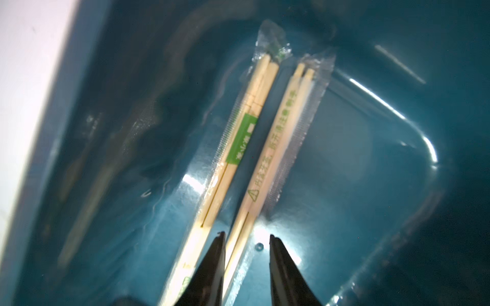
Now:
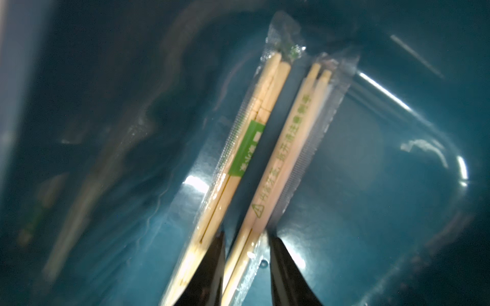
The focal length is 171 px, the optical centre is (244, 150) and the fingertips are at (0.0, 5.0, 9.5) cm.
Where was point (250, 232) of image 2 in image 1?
[247, 215]
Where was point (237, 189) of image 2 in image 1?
[234, 176]
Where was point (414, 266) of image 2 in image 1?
[394, 244]
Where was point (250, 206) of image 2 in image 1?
[247, 191]
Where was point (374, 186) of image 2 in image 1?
[358, 173]
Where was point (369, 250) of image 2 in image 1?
[355, 232]
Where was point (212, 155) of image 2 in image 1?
[211, 147]
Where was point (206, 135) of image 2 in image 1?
[205, 128]
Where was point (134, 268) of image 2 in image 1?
[141, 253]
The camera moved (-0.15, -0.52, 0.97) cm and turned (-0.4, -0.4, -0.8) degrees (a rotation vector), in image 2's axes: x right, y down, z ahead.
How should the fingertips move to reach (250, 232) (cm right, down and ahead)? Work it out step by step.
In image 1: (247, 215)
Lens distortion: small
With the camera's turn undone = (247, 215) rotated by (0.4, 0.4, 0.8) degrees = (247, 214)
Parallax in y = 214 − 232 = -18 px
Pixels from centre = 214 − 150 = 64 px
Depth = (focal length × move down − pixels from centre × move ahead) / parallax = (171 × (-0.52) − 64 × 0.97) / (-18) = (-88.92 − 62.08) / (-18) = -151 / (-18) = 8.4 cm
Right of the camera ≈ 0.3 cm
Down from the camera ≈ 3.7 cm
Offset = (right, down, depth) − fingertips = (0.3, 3.7, 8.4) − (0.0, 5.0, 9.5) = (0.3, -1.3, -1.1) cm
Between the fingers? maybe
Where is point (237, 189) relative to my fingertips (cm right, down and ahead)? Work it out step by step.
In image 1: (234, 176)
Lens distortion: small, but non-square pixels can throw off triangulation
Depth ≈ 8.8 cm
Right of the camera ≈ -0.4 cm
Down from the camera ≈ 1.8 cm
Offset = (right, down, depth) − fingertips = (-0.4, 1.8, 8.8) − (0.0, 5.0, 9.5) = (-0.4, -3.2, -0.7) cm
Between the fingers? no
